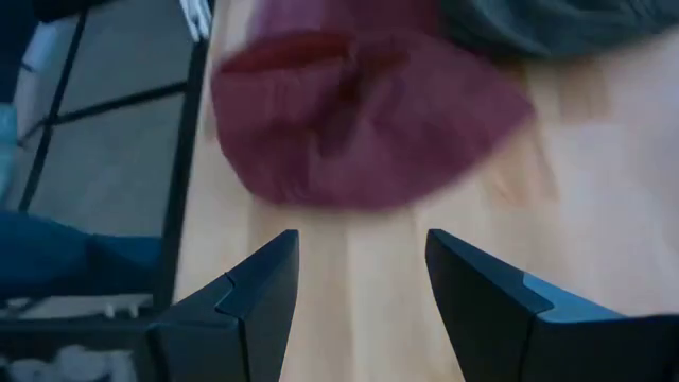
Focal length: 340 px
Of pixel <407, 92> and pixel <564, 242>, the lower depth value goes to pixel <564, 242>.
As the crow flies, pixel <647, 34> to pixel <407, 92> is 15.3 cm.
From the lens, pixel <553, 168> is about 21.3 cm away.
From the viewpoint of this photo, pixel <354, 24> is 26.5 cm away.
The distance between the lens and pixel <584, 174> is 20.7 cm.
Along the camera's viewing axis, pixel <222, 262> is 26.3 cm out.
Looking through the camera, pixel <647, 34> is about 21.7 cm away.
